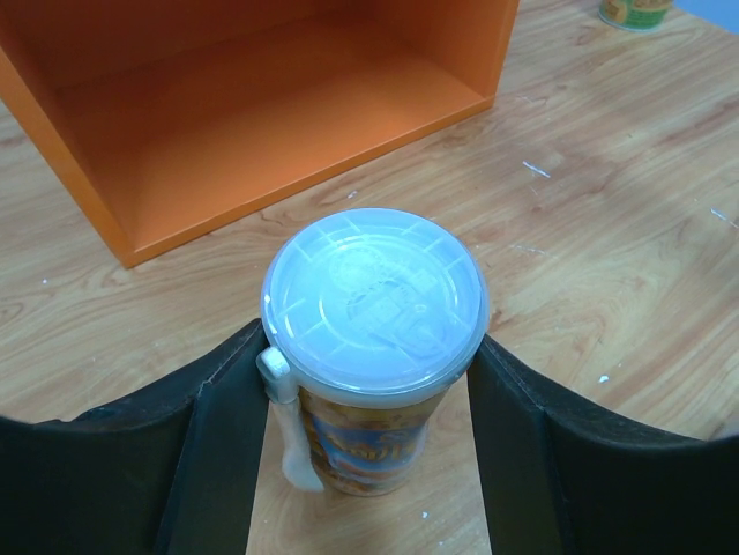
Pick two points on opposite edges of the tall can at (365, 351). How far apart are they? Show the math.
Physical size ~ 5.4 cm
Edges: (270, 344), (472, 359)
Apparent size = sqrt((472 - 270)**2 + (359 - 344)**2) = 203 px
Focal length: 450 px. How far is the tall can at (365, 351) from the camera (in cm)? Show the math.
Distance from the camera = focal length * physical size / apparent size = 450 * 5.4 / 203 = 12.0 cm
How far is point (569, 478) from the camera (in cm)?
6.8
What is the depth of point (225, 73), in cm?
43.1
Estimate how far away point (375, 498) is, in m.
0.228
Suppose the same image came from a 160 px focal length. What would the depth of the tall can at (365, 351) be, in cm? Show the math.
Distance from the camera = focal length * physical size / apparent size = 160 * 5.4 / 203 = 4.3 cm
